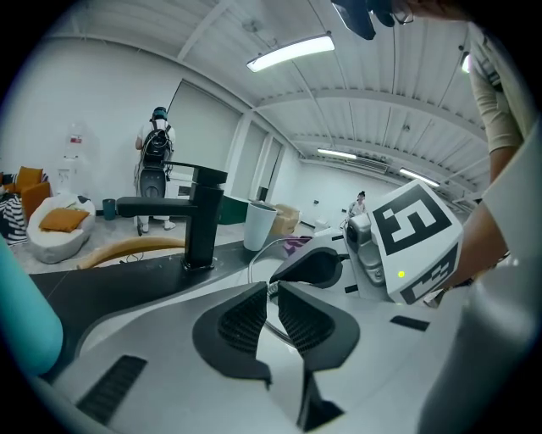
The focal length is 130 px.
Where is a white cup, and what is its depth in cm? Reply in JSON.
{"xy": [260, 216], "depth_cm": 30.8}
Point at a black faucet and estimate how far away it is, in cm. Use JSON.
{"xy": [201, 208], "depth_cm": 18.0}
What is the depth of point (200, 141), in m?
2.233
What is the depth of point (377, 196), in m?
3.627
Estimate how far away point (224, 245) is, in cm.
32.6
